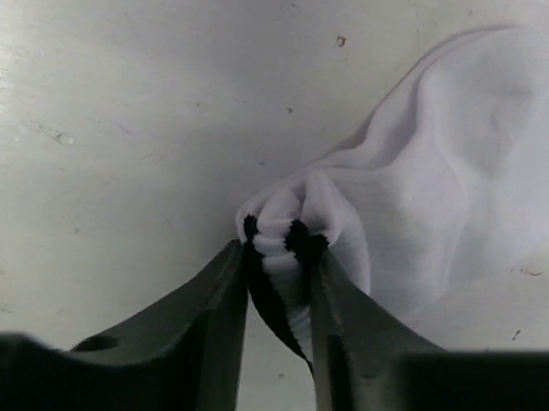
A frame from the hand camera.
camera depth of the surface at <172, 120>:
13.0 cm
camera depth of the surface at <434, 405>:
3.2 cm
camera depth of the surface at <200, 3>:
11.7 cm
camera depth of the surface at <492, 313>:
21.4 cm
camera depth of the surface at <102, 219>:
13.8 cm
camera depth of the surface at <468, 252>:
18.9 cm
